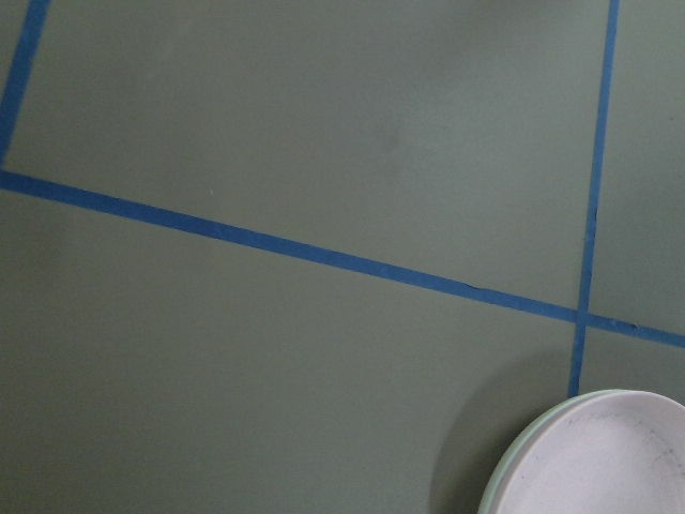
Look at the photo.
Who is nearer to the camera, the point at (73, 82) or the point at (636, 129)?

the point at (73, 82)

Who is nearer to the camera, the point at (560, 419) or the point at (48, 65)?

the point at (48, 65)

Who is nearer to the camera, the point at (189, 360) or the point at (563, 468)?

the point at (189, 360)

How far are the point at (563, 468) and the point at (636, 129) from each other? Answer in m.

0.273 m

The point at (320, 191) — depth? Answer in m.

0.320 m

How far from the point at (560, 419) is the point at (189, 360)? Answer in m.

0.236 m

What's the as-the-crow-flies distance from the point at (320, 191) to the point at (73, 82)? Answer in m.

0.154 m

